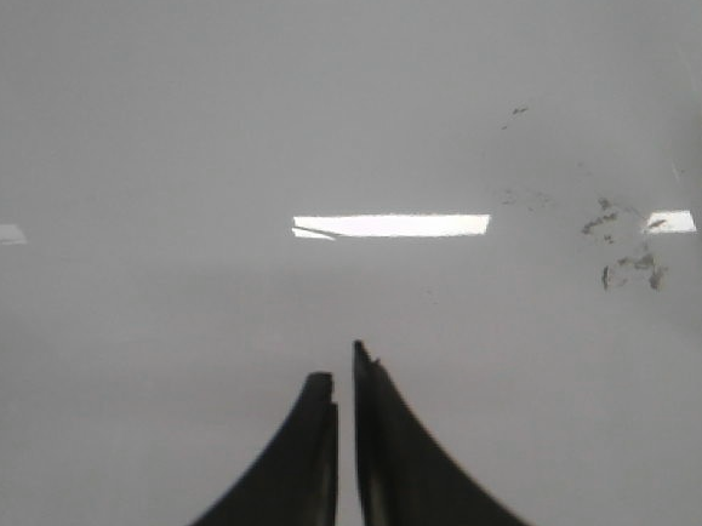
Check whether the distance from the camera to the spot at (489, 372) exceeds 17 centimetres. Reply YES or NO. YES
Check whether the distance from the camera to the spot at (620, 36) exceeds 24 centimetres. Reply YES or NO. YES
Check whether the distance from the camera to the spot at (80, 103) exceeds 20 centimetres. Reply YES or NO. YES
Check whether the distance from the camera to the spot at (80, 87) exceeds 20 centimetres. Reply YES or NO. YES
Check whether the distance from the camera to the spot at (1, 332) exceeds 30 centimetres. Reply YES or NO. YES
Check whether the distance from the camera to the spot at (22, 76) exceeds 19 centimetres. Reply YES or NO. YES
